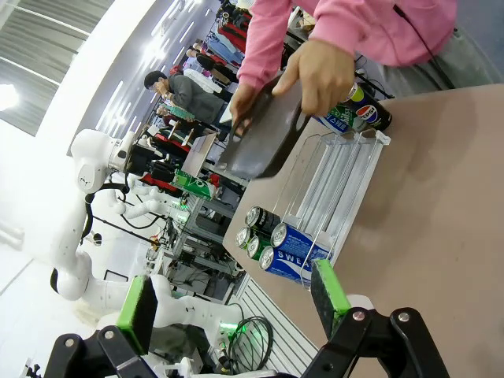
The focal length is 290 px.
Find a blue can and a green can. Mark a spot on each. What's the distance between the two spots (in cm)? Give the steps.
Blue can: at (279, 263), depth ≈ 55.4 cm
Green can: at (257, 243), depth ≈ 62.9 cm
Difference across the image ≈ 4.9 cm
Depth difference = 62.9 - 55.4 = 7.5 cm
Total distance = sqrt(difference across the image^2 + depth difference^2) = sqrt(4.9^2 + 7.5^2) = 9.0 cm
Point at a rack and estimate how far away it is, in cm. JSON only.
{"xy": [339, 165], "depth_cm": 71.2}
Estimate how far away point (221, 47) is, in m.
4.64
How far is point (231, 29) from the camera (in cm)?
310.3
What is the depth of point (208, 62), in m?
4.96
